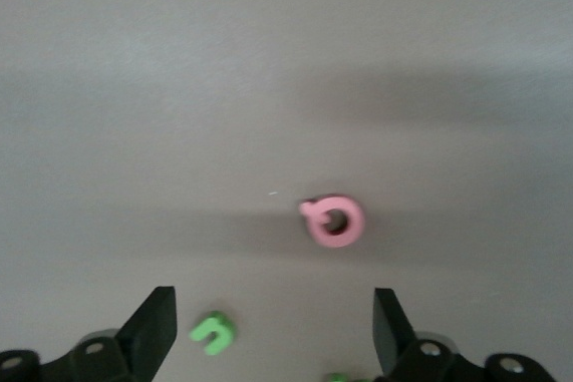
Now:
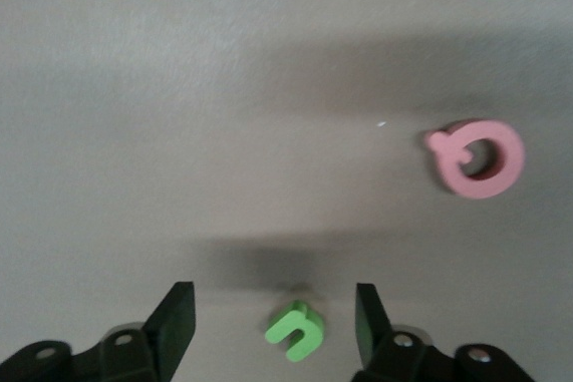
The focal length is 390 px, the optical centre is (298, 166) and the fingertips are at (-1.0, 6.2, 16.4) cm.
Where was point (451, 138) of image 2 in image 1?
[314, 207]
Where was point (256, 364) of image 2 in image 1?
[184, 356]
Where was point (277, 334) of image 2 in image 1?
[199, 334]
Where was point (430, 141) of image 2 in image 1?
[301, 208]
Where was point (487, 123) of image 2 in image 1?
[338, 198]
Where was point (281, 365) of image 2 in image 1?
[201, 357]
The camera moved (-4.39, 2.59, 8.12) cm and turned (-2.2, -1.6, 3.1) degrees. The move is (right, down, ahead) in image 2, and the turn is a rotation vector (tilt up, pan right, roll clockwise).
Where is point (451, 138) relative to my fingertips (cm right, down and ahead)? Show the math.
Match in image 1: (314, 207)
Lens distortion: small
Without the rotation = (314, 207) rotated by (2.2, 1.6, -3.1) degrees = (327, 191)
Shift in x = 327 − 451 = -124 px
Pixels from centre = 327 − 298 = 29 px
Depth = (focal length × move right − pixels from centre × move ahead) / shift = (390 × (-4.39) − 29 × 8.12) / (-124) = (-1712.1 − 235.48) / (-124) = -1947.58 / (-124) = 15.7 cm
Right of the camera = (x − centre x) × depth / focal length = (451 − 298) × 15.7 / 390 = 6.2 cm
Down from the camera = (y − centre y) × depth / focal length = (138 − 166) × 15.7 / 390 = -1.1 cm
Offset = (right, down, depth) − fingertips = (6.2, -1.1, 15.7) − (-1.0, 6.2, 16.4) = (7.2, -7.3, -0.7) cm
If I closed now, would that point be between the fingertips? no
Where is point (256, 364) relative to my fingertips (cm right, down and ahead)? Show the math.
Match in image 1: (184, 356)
Lens distortion: small
Without the rotation = (184, 356) rotated by (2.2, 1.6, -3.1) degrees = (207, 342)
Shift in x = 207 − 256 = -49 px
Pixels from centre = 207 − 298 = -91 px
Depth = (focal length × move right − pixels from centre × move ahead) / shift = (390 × (-4.39) − (-91) × 8.12) / (-49) = (-1712.1 − (-738.92)) / (-49) = -973.18 / (-49) = 19.9 cm
Right of the camera = (x − centre x) × depth / focal length = (256 − 298) × 19.9 / 390 = -2.1 cm
Down from the camera = (y − centre y) × depth / focal length = (364 − 166) × 19.9 / 390 = 10.1 cm
Offset = (right, down, depth) − fingertips = (-2.1, 10.1, 19.9) − (-1.0, 6.2, 16.4) = (-1.1, 3.9, 3.5) cm
If I closed now, would that point be between the fingertips? no
